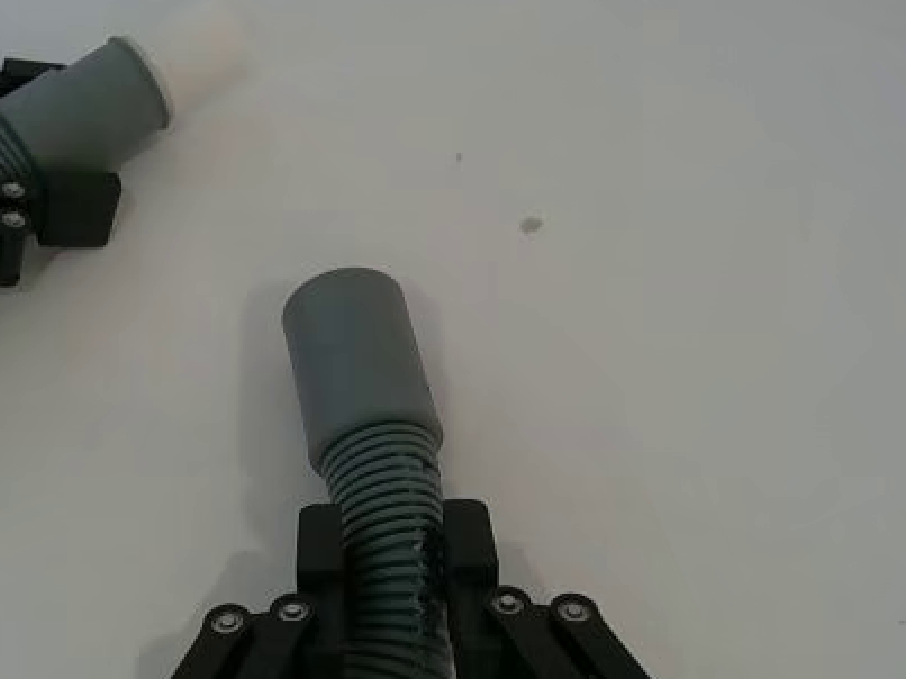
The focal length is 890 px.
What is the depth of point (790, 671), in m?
0.155
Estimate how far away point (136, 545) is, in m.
0.172
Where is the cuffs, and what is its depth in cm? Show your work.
Position in the image: (347, 349)
Edge pixels: (292, 375), (417, 348)
Size in the image = √((417 - 292)² + (375 - 348)²) = 128 px
Actual size ≈ 2.6 cm
Depth = focal length × actual size / size in the image = 890 × 2.6 / 128 = 18.1 cm
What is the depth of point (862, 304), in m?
0.180
